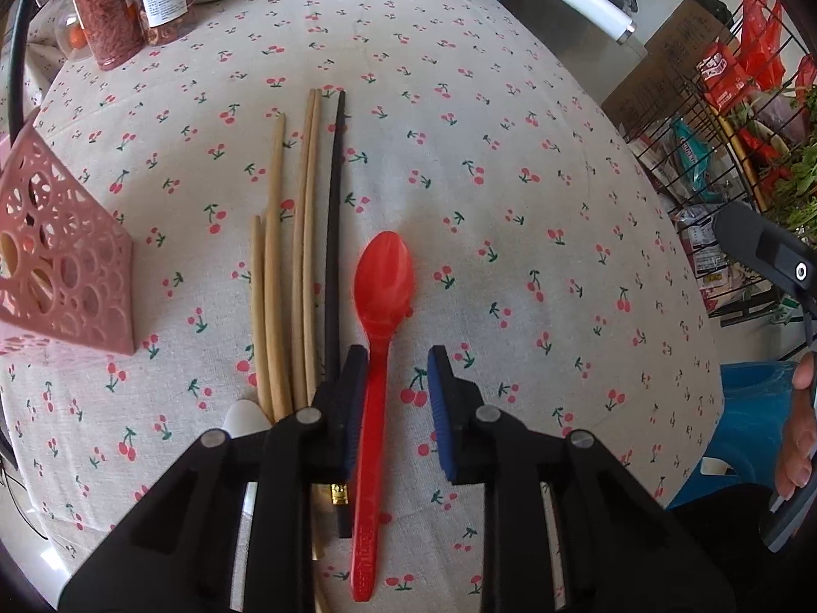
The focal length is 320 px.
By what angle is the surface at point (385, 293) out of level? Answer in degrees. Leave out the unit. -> 8
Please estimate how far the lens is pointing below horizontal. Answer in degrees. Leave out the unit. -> 72
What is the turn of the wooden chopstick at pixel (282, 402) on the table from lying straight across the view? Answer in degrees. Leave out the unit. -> 81
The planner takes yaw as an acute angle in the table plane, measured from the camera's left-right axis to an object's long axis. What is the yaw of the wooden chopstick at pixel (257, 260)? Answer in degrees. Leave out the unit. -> 80
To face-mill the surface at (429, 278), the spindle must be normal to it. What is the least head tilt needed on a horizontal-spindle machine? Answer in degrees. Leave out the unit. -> 90
